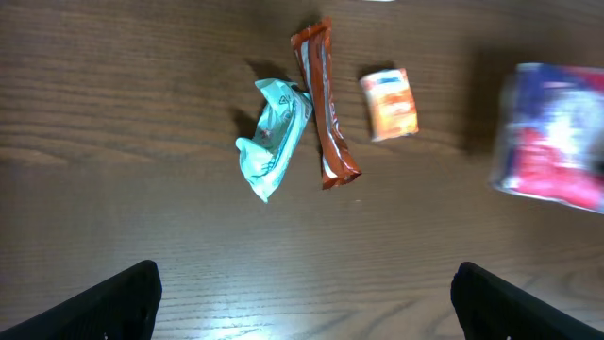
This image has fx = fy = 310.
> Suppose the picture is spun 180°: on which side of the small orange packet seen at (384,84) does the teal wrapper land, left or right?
Right
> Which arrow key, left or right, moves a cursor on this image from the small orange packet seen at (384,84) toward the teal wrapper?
Left
